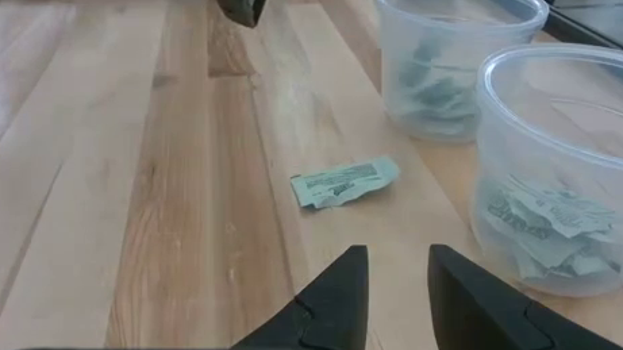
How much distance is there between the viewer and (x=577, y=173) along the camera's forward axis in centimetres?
14.4

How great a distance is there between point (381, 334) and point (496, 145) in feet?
0.306

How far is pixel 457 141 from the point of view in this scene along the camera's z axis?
0.295m

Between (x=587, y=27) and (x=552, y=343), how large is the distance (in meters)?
0.489

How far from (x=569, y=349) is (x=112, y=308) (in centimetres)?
19.2

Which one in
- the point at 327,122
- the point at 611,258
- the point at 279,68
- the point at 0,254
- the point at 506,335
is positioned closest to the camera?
the point at 506,335

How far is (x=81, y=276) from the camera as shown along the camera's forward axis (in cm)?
21.7

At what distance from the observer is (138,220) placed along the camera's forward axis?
247mm

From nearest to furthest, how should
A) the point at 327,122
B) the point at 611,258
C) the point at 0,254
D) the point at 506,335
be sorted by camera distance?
the point at 506,335, the point at 611,258, the point at 0,254, the point at 327,122

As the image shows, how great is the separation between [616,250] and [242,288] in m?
0.162

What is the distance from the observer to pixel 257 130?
0.318 m

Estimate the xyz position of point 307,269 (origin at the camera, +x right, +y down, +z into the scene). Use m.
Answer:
(-0.002, 0.046, 0.216)

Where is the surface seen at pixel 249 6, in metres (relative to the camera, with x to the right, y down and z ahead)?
(-0.031, -0.086, 0.232)

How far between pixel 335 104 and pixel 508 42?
0.467ft

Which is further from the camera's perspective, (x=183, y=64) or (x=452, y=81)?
(x=183, y=64)

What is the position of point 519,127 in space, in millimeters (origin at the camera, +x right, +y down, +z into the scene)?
(75, -17, 153)

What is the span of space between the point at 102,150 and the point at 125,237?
0.088 metres

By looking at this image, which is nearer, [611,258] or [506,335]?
[506,335]

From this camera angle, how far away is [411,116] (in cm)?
29.9

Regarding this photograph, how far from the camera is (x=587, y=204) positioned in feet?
0.503

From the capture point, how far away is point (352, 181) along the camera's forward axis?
0.265 meters

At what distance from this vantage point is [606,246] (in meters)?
0.167

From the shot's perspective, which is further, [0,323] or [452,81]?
[452,81]
